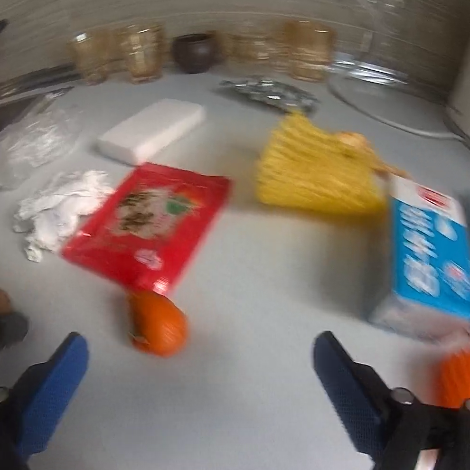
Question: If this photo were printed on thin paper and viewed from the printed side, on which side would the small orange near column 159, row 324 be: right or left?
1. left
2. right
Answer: 1

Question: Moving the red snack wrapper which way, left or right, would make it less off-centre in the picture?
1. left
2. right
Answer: 2

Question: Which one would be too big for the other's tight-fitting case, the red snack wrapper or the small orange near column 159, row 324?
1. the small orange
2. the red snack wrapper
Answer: 2

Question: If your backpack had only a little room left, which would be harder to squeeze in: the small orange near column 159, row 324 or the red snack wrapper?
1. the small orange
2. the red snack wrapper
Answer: 2

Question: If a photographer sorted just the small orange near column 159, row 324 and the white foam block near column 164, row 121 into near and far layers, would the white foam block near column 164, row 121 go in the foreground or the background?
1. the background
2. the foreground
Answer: 1

